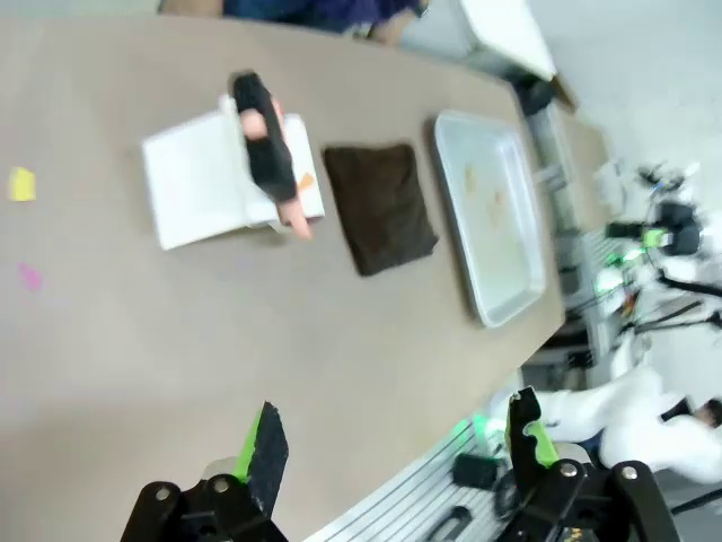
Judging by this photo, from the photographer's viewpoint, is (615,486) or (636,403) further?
(636,403)

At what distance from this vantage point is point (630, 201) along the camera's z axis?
8.778ft

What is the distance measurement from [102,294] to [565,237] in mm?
2978

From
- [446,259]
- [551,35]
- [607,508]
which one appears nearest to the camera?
[607,508]

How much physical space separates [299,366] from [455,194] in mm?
360

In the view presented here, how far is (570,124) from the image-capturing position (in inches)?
74.94

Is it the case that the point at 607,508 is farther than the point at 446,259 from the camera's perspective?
No

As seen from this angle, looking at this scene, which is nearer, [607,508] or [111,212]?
[607,508]

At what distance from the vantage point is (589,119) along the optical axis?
10.388 feet

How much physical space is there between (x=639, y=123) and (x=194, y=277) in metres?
3.803

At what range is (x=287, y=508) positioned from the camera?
385 millimetres

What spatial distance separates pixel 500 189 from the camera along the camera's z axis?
30.73 inches

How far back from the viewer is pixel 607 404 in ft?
2.465

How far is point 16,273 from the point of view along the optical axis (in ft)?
0.810

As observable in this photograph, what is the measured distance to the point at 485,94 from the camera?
0.817 metres

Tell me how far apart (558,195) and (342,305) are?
2893mm

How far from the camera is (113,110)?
31.4cm

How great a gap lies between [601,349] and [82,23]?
2181 mm

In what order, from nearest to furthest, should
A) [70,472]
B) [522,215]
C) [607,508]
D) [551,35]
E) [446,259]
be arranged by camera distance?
[607,508] → [70,472] → [446,259] → [522,215] → [551,35]

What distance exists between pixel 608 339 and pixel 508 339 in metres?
1.536

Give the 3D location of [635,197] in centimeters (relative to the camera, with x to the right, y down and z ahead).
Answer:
(223.4, -65.2, 277.0)

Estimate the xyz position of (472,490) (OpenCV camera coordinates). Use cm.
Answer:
(26.0, 49.8, 84.6)

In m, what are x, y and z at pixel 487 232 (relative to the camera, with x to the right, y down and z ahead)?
(0.231, -0.082, 0.719)
